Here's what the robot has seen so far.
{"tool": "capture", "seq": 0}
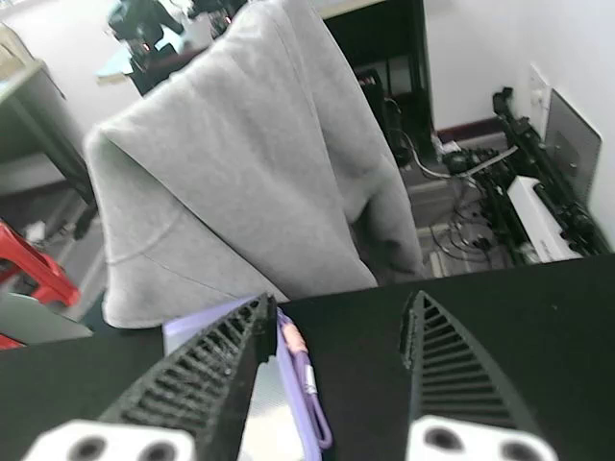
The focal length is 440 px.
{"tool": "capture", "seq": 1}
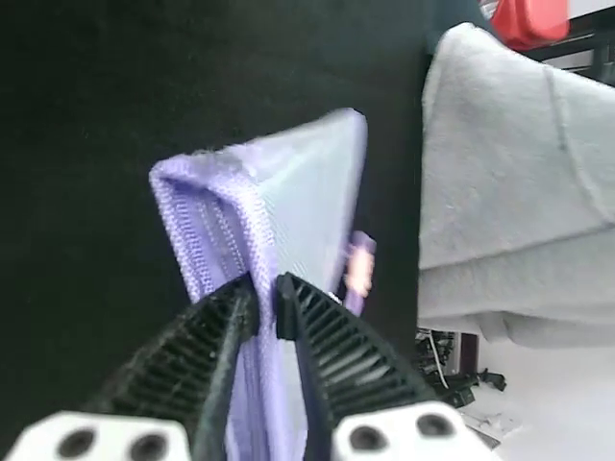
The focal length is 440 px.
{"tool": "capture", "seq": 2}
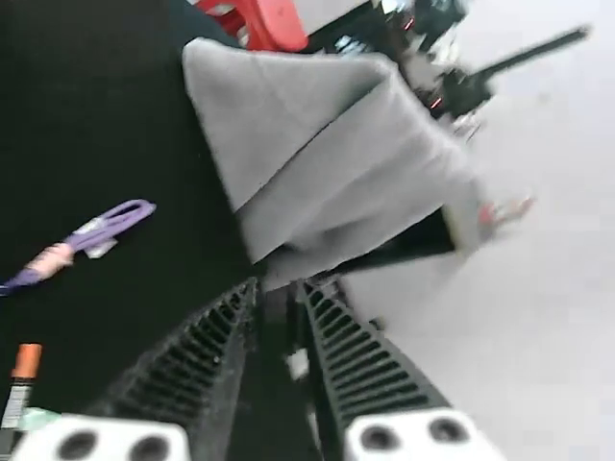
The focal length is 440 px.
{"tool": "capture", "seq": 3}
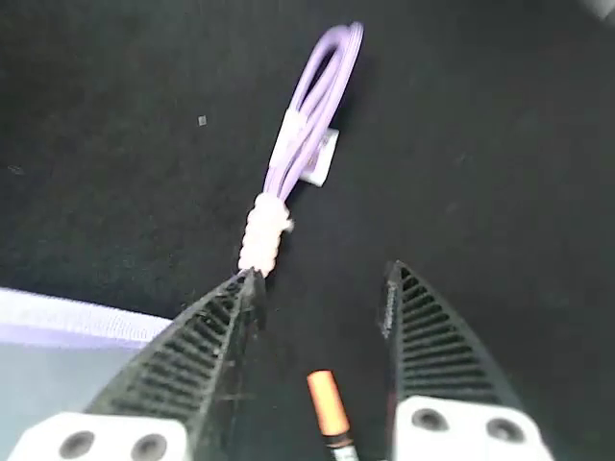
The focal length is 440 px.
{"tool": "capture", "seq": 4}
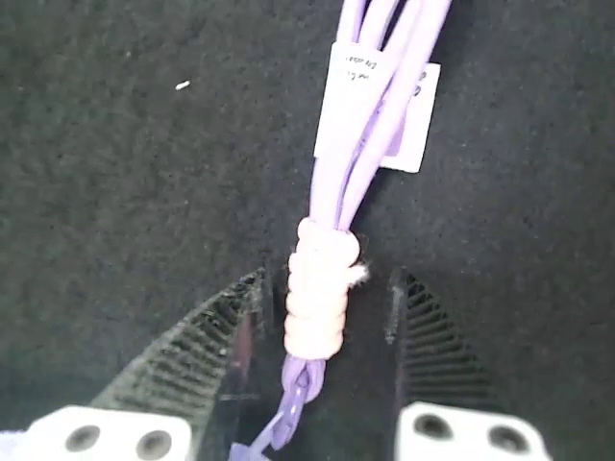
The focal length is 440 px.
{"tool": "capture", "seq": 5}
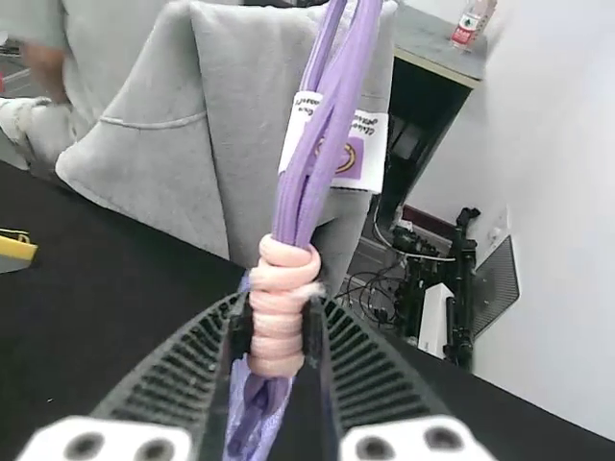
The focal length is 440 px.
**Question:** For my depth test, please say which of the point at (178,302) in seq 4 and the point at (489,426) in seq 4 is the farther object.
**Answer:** The point at (178,302) in seq 4 is deeper.

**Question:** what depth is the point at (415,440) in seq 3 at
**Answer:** Its depth is about 0.07 m.

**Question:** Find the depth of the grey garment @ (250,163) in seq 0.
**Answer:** The grey garment @ (250,163) in seq 0 sits about 0.44 m away.

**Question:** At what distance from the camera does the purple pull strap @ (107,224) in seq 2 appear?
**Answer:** Somewhere near 0.41 m.

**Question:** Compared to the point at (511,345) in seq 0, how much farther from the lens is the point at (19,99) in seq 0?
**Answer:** About 1.76 m further away.

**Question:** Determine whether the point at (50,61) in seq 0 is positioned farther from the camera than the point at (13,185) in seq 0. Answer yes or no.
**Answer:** No

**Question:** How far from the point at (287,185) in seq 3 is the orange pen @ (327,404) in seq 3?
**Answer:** Looks like 0.10 m.

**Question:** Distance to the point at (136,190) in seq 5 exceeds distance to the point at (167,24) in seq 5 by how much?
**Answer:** My estimate is 0.09 m.

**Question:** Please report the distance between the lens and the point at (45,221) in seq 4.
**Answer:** 0.13 m from the camera.

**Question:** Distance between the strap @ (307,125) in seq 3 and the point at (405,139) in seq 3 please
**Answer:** The distance is about 0.05 m.

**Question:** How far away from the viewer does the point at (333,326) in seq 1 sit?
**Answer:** I'd estimate 0.11 m.

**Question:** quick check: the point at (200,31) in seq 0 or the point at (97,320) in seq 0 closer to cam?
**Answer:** It looks like the point at (97,320) in seq 0 is nearer.

